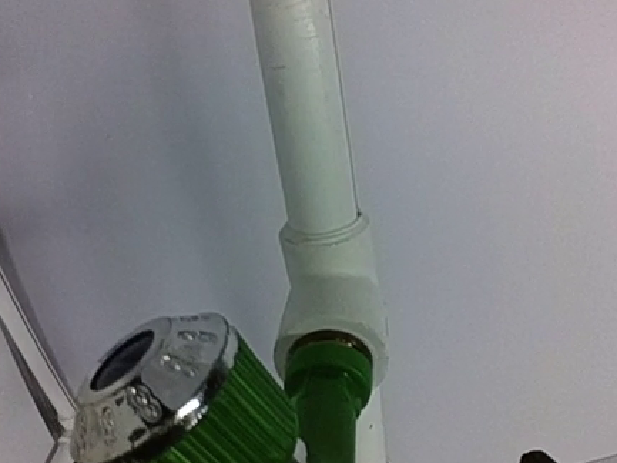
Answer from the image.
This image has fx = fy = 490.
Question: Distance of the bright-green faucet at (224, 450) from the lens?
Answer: 7.5 cm

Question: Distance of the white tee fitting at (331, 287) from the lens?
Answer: 15.8 cm

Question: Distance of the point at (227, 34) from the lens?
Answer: 40.5 cm

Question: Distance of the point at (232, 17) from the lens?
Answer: 40.0 cm

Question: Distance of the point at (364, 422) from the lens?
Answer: 21.0 cm

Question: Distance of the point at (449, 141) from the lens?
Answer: 41.8 cm

